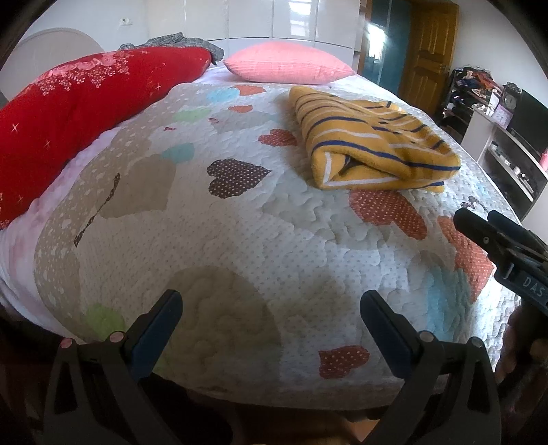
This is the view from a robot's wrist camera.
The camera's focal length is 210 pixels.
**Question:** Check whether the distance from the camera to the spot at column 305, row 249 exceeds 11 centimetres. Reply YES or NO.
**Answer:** YES

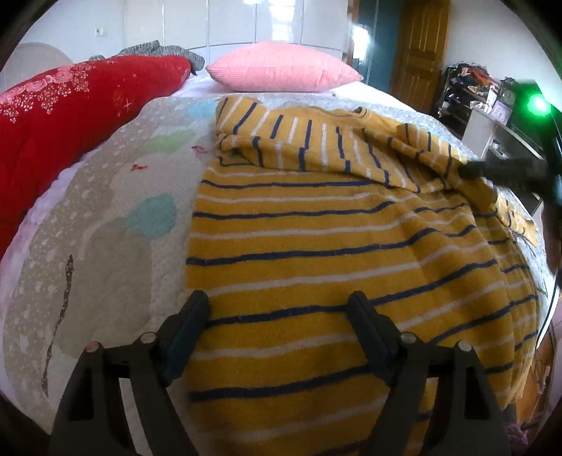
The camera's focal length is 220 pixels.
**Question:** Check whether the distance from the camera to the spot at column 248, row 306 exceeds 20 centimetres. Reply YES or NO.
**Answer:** NO

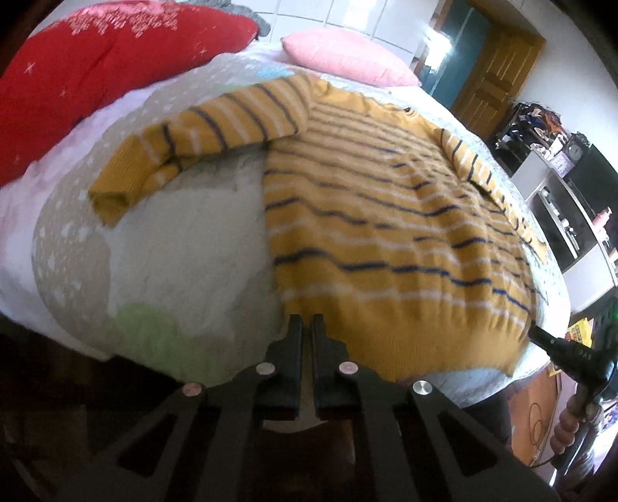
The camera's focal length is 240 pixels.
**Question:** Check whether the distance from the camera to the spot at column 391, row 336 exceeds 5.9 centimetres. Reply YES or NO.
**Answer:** YES

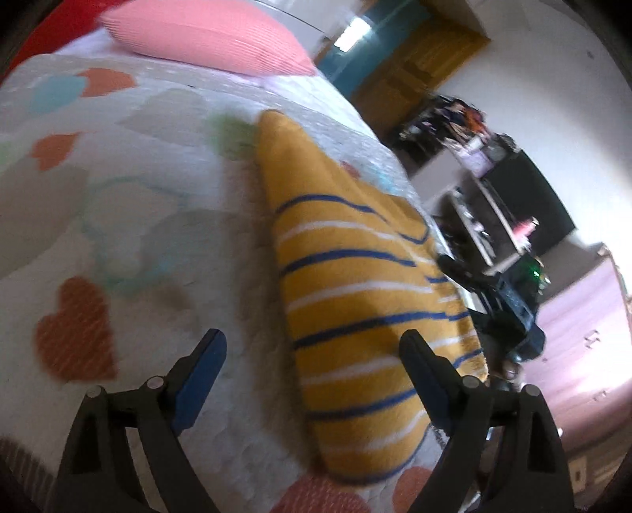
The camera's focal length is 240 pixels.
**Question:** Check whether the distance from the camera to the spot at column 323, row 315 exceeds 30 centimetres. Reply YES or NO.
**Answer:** NO

